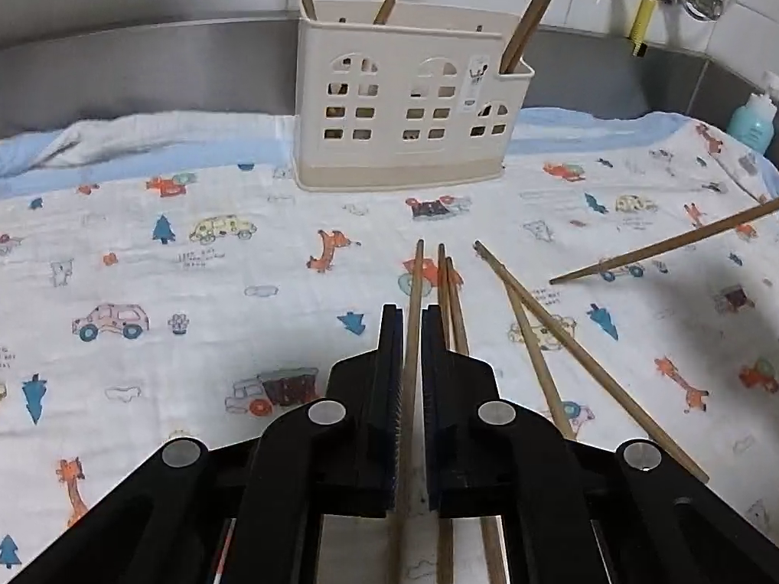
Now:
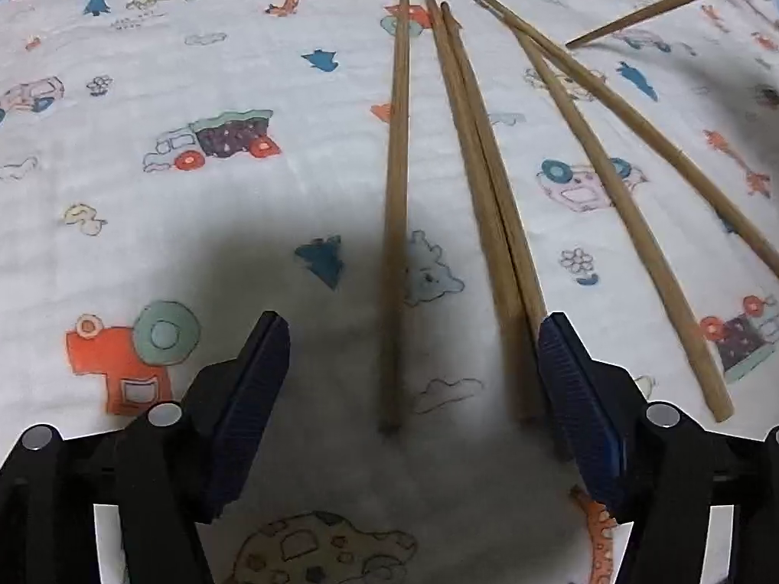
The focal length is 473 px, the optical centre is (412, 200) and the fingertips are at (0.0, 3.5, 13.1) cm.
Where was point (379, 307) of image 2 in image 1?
[390, 517]
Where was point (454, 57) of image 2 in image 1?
[452, 319]
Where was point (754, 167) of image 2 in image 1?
[697, 384]
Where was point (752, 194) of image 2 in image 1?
[688, 411]
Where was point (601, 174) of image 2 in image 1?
[555, 417]
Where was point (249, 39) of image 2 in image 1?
[296, 294]
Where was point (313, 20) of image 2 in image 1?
[346, 277]
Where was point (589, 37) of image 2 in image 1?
[568, 277]
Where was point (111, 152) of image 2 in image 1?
[199, 391]
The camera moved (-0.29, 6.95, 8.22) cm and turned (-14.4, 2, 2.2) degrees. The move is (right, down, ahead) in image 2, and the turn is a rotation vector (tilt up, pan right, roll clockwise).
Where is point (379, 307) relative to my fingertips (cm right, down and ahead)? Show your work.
In image 1: (390, 517)
Lens distortion: too large to triangulate
Depth: about 14.0 cm
Right of the camera = (x - centre x) * depth / focal length = (379 - 412) * 14.0 / 473 = -1.0 cm
Down from the camera = (y - centre y) * depth / focal length = (307 - 200) * 14.0 / 473 = 3.2 cm
Offset = (right, down, depth) - fingertips = (-1.0, 3.2, 14.0) - (0.0, 3.5, 13.1) = (-1.0, -0.3, 0.9) cm
Would the fingertips close on that exact spot? maybe
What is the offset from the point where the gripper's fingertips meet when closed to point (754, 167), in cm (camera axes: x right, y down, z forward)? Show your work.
In image 1: (697, 384)
Lens distortion: too large to triangulate
Depth: about 22.3 cm
Right of the camera: about 20.0 cm
Down from the camera: about -1.9 cm
Offset = (right, down, depth) - fingertips = (20.0, -1.9, 22.3) - (0.0, 3.5, 13.1) = (20.0, -5.4, 9.2) cm
Would the fingertips close on that exact spot? no
